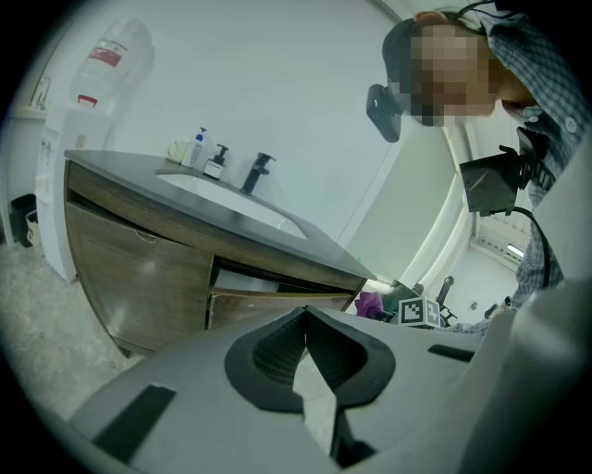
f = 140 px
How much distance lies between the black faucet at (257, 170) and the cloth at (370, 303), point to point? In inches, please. 24.4 inches.
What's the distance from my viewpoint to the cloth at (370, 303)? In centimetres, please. 38.0 centimetres.
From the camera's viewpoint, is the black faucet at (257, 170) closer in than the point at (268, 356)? Nope.
